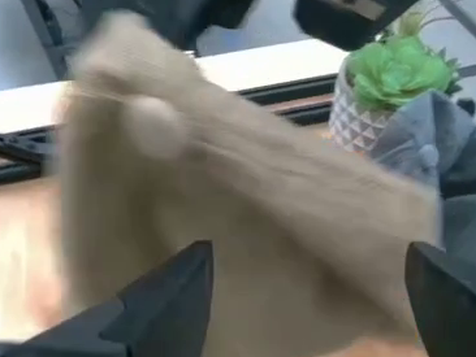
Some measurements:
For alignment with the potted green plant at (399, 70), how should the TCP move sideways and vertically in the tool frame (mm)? 119 mm to the right and 27 mm up, then it's aligned.
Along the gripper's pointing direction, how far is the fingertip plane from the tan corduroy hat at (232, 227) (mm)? Something like 25 mm.
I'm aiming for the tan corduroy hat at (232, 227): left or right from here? My answer: left.
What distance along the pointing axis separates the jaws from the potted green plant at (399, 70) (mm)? Around 347 mm forward.
